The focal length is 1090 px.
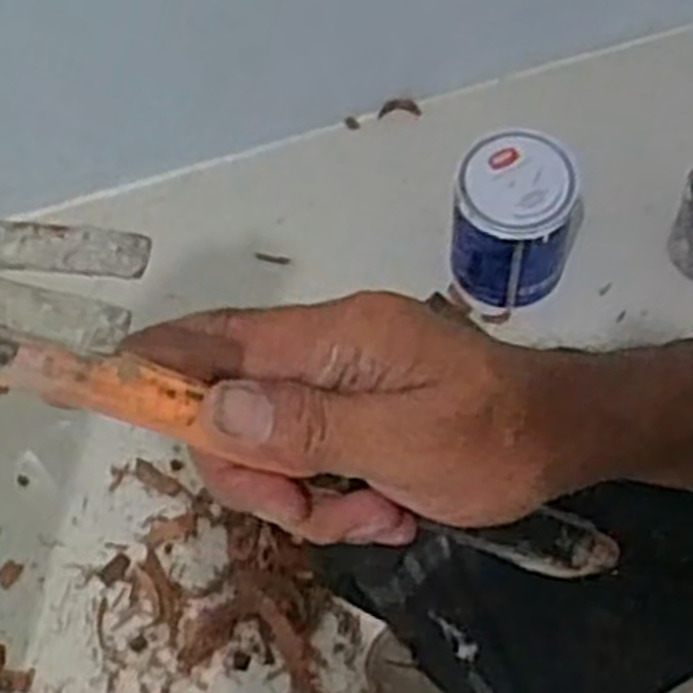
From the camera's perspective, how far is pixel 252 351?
0.322 m

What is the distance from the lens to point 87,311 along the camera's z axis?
0.776 ft

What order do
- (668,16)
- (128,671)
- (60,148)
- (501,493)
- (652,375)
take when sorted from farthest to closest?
1. (668,16)
2. (60,148)
3. (128,671)
4. (652,375)
5. (501,493)

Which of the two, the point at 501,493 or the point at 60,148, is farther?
the point at 60,148

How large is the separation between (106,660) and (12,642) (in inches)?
3.21

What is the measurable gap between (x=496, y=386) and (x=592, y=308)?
749mm

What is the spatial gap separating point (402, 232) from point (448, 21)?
225 millimetres

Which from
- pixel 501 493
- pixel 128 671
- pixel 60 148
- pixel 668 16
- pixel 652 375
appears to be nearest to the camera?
pixel 501 493

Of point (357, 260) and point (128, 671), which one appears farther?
point (357, 260)

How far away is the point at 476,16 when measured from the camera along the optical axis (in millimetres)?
1152

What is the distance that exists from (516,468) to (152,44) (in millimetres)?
826

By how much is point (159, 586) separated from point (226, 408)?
25.83 inches

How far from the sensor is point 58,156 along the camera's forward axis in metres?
1.103

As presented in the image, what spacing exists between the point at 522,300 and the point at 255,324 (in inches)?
29.38

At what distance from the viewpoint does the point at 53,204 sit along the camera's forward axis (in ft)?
3.693

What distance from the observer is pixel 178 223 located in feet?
3.521

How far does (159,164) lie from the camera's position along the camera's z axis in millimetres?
1160

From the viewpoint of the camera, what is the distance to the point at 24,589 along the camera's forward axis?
0.931 metres

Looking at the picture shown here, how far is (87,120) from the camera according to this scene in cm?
108.9

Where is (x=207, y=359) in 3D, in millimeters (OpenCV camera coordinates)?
(-41, 4, 320)

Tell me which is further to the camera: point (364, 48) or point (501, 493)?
point (364, 48)

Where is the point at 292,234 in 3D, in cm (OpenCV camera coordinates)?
(-5.6, -11.4, 111.9)

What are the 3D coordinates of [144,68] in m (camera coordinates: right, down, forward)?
(-0.197, -0.271, 1.071)
